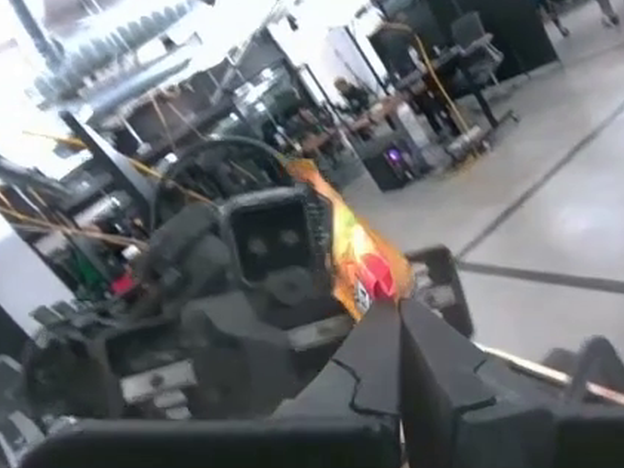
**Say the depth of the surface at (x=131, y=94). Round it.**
~5.2 m

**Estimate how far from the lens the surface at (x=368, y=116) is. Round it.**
~5.5 m

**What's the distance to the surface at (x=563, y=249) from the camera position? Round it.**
~2.4 m

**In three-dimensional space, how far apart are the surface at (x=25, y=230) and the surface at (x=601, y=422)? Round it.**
~5.7 m

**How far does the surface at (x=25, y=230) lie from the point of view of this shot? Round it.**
~5.0 m

